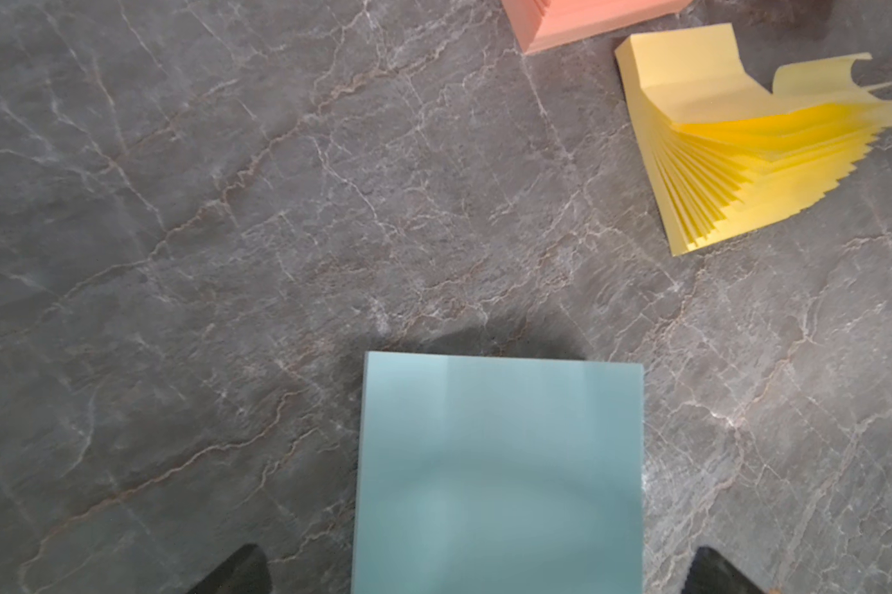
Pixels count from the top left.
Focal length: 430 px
Query: Should a person facing the camera turn right to look at the curled yellow page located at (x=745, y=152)?
Result: no
Query: If I widen the canvas only on the side opposite where the curled yellow page lies relative to the gripper, do I extend the right or left edge?
Result: left
